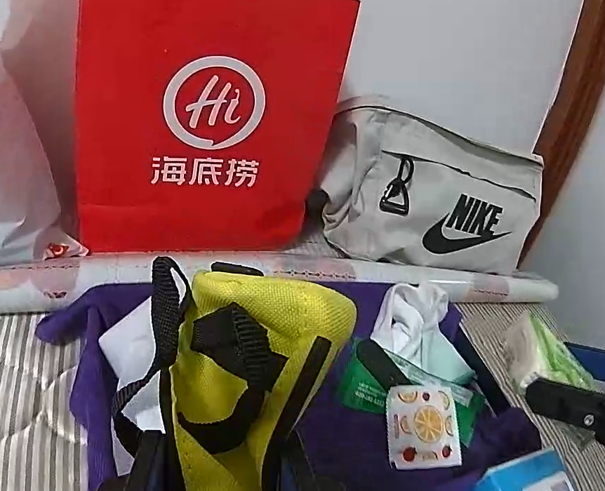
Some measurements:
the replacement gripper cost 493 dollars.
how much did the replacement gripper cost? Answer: it cost 493 dollars.
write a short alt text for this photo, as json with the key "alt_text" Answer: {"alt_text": "bags, a purple cloth and small packaged items laid out on a striped surface"}
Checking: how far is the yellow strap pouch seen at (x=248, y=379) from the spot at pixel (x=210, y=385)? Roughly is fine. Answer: Approximately 14 millimetres.
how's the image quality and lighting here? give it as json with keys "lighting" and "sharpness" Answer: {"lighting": "fairly even and bright enough to see everything", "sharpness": "a bit soft, but the big logos are readable"}
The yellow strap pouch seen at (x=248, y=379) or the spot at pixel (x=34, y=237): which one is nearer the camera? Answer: The yellow strap pouch seen at (x=248, y=379), by the look of it.
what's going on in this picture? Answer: a yellow pouch with black straps is in front of a purple cloth with assorted small items on it, with a red paper bag and a light grey nike bag standing behind.
